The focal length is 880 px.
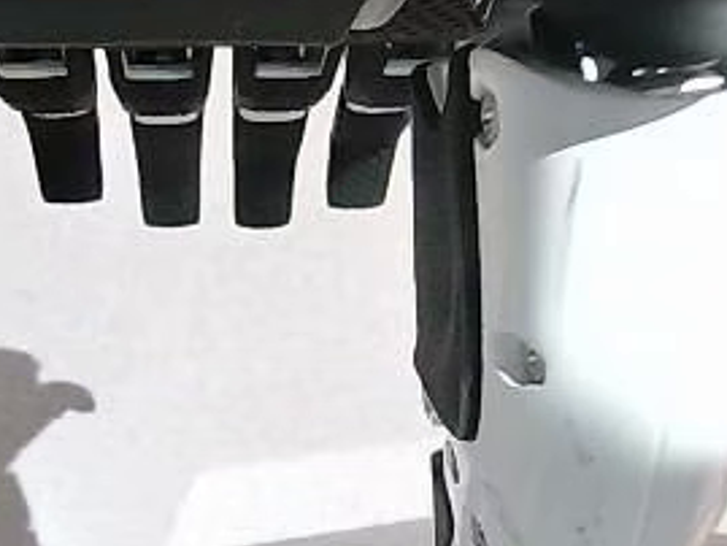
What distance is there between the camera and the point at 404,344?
27.15 inches

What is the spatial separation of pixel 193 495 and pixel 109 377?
3.76 inches

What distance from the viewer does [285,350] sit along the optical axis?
638 mm

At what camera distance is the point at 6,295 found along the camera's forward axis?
0.547 metres

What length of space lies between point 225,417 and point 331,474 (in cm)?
8.6

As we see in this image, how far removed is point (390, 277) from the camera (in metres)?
0.711

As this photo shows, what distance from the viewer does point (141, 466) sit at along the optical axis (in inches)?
21.67

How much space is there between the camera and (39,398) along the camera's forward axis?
532 millimetres

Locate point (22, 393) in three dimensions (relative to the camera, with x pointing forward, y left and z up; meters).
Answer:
(0.528, 0.216, -0.077)

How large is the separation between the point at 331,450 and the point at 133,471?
5.73 inches

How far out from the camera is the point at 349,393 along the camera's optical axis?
2.134ft

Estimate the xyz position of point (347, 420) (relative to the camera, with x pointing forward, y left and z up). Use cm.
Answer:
(64.1, 1.4, -10.7)

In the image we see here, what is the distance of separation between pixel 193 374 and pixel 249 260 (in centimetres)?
10.4

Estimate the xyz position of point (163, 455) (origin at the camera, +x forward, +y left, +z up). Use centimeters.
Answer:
(56.1, 13.2, -12.0)

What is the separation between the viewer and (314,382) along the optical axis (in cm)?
63.9

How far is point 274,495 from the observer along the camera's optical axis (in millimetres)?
590
